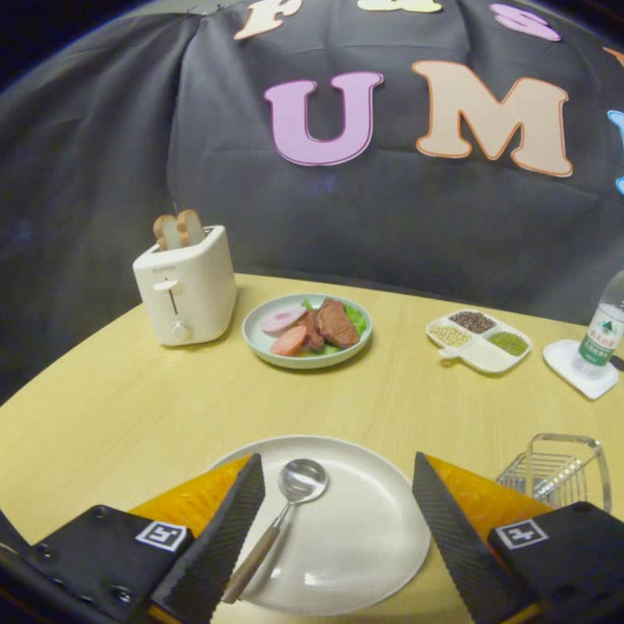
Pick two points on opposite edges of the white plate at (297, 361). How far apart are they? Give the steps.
Physical size ≈ 21.9 cm
Opposite edges: (242, 331), (371, 331)
Apparent size = 371 - 242 = 129 px
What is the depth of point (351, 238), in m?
0.73
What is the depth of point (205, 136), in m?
0.62
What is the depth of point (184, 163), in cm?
68.9
